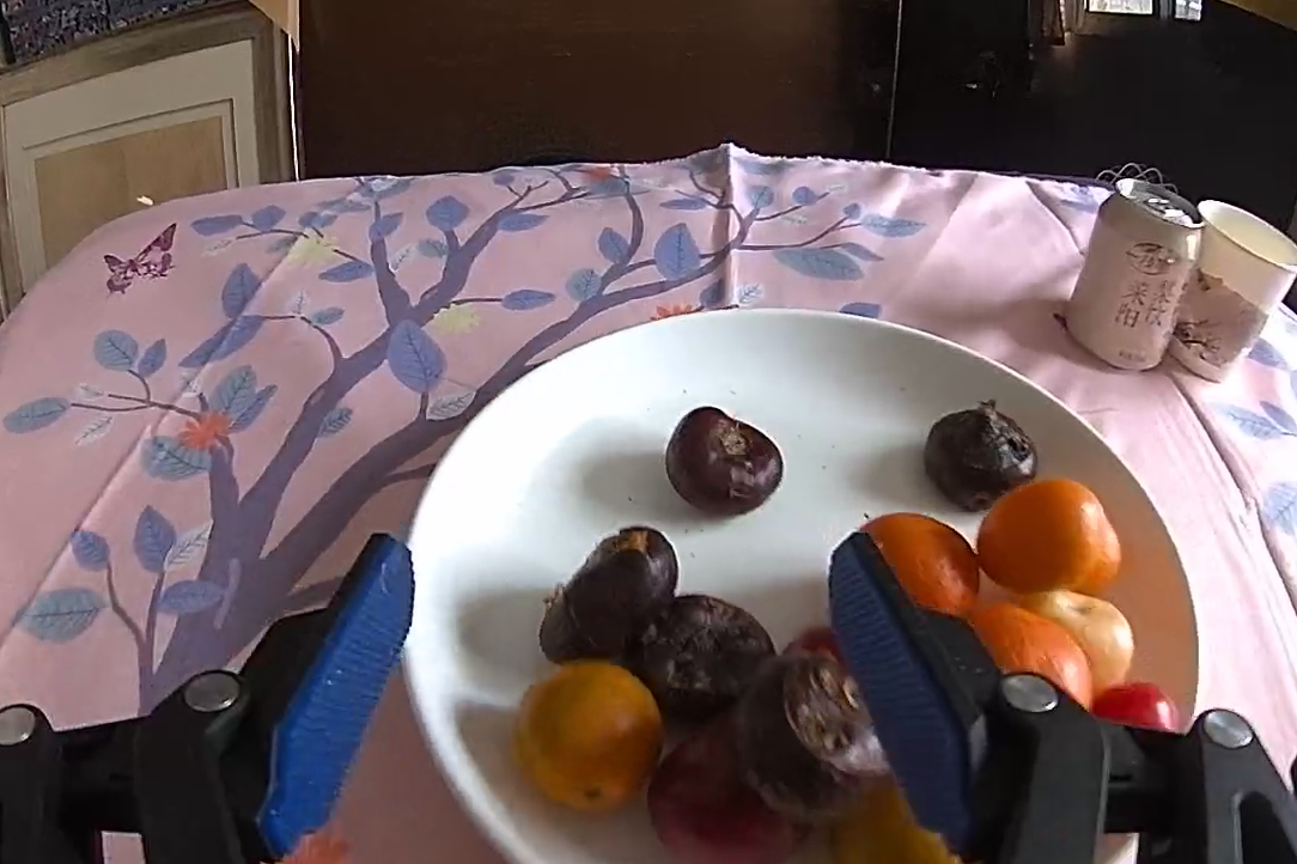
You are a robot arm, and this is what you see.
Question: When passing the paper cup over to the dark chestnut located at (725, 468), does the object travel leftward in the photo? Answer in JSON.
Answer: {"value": "yes"}

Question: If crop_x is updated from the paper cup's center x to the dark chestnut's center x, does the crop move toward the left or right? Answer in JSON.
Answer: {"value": "left"}

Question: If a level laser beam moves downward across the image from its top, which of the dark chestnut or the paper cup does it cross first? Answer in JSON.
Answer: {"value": "the paper cup"}

